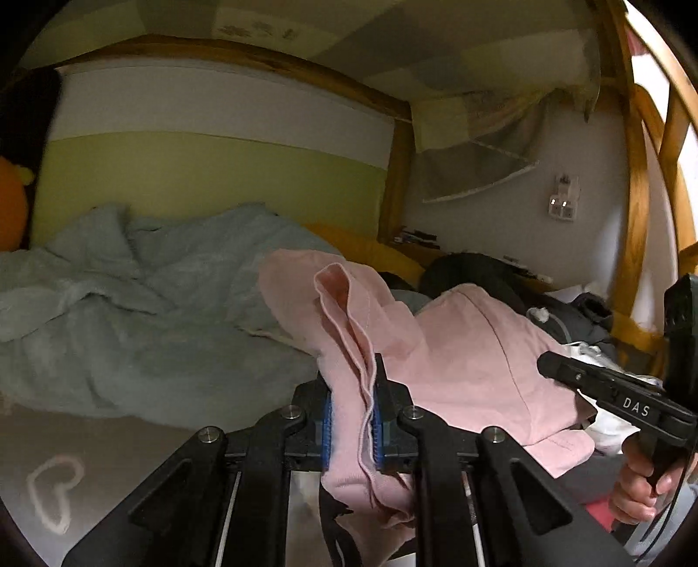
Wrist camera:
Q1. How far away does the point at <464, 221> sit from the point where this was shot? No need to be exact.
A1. 91 cm

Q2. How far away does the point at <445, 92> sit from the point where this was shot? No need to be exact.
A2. 75 cm

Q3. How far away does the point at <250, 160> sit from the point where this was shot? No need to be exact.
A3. 81 cm

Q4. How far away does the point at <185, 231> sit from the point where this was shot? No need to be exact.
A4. 64 cm

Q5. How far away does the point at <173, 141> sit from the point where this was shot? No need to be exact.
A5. 64 cm

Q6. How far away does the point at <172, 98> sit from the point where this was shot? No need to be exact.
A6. 57 cm

